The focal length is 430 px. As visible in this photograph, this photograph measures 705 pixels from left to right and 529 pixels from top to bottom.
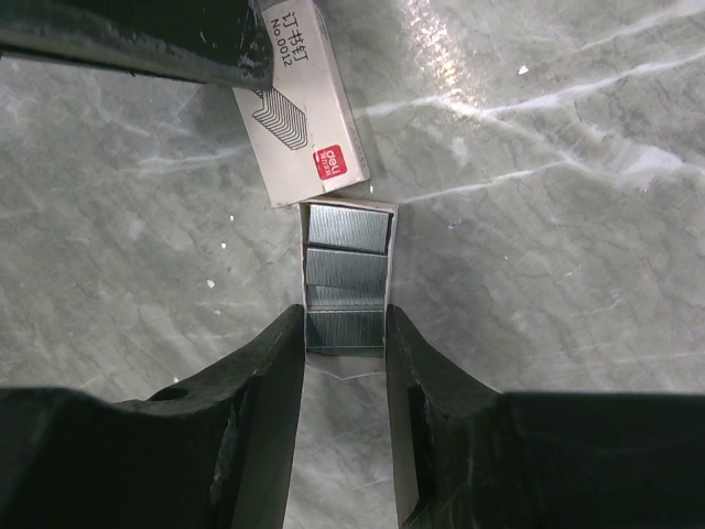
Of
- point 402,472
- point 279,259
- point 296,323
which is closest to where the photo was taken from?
point 402,472

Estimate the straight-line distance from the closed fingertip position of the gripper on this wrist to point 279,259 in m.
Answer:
0.031

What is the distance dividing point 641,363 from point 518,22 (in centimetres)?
11.5

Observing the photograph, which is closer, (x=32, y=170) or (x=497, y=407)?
(x=497, y=407)

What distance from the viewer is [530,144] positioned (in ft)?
0.437

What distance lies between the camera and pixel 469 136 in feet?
0.444

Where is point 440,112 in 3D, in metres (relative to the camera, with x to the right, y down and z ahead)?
(0.025, -0.047, 0.135)

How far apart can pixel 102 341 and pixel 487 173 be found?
0.522 ft

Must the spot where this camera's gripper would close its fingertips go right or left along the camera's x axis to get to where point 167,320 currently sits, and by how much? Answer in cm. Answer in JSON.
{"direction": "left", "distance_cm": 6.9}

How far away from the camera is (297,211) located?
0.487 feet

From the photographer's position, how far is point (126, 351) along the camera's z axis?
17.2 cm

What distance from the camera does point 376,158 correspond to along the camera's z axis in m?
0.141

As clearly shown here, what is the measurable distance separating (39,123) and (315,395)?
0.465ft

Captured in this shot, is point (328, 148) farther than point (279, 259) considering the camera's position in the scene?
No

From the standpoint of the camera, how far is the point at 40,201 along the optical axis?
163 millimetres

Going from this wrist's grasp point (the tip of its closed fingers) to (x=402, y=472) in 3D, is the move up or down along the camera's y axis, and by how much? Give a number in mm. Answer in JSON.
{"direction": "down", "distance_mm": 20}

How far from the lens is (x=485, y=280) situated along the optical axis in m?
0.144

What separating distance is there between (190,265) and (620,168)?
148mm

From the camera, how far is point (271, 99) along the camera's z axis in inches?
4.96

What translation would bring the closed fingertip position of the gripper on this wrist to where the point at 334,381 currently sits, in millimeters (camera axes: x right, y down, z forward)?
(-4, 26, 12)

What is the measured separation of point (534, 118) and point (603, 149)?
2.3cm

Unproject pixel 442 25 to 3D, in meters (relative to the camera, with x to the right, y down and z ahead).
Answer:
(0.025, -0.071, 0.130)

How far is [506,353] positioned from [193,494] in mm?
116

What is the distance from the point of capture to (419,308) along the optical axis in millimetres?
150

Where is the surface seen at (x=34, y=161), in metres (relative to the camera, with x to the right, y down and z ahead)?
(-0.121, -0.037, 0.160)

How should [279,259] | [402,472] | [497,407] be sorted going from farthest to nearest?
[279,259], [402,472], [497,407]

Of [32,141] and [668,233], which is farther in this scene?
[32,141]
